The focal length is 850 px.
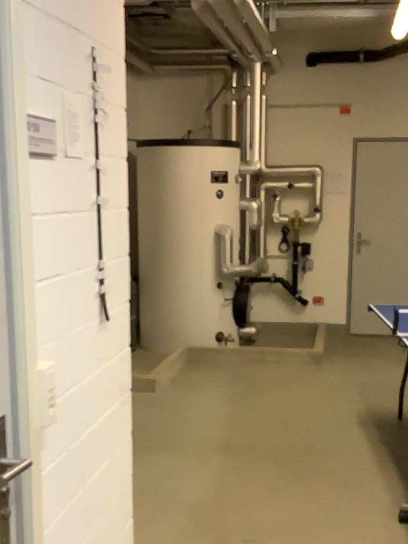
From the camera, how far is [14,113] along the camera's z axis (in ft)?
5.76

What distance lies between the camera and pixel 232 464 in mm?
4644

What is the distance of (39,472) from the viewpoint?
1.96 metres

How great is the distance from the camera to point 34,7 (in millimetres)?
1910

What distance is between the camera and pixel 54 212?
2.06 m

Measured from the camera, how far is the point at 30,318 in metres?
1.85

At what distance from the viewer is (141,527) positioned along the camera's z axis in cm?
379
